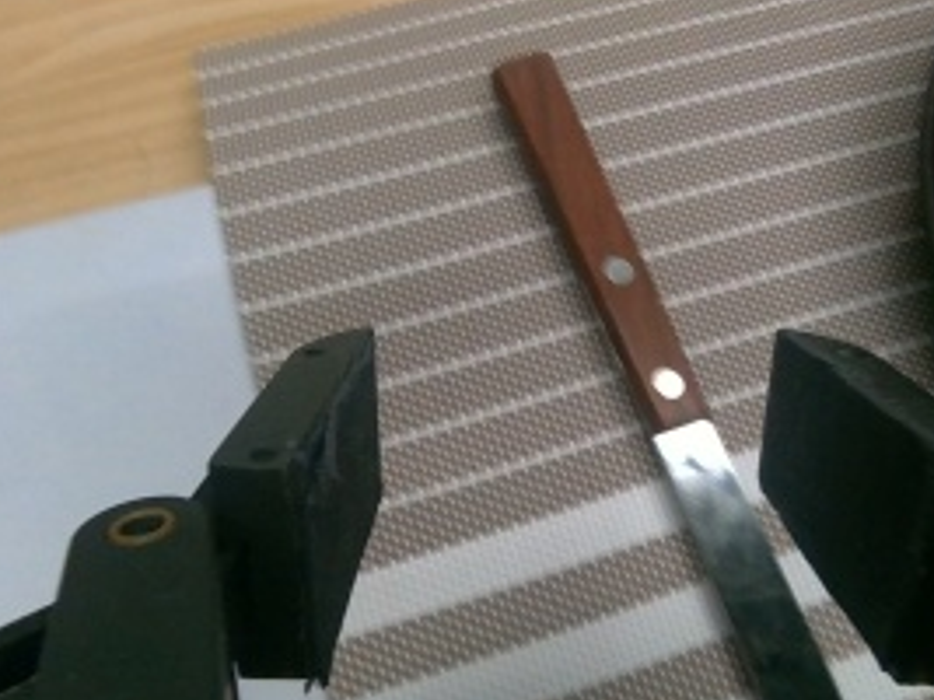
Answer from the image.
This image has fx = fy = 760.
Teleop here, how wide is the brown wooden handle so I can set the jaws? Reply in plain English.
I'd say 1.4 cm.
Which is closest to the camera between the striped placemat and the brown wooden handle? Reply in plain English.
I'd say the striped placemat.
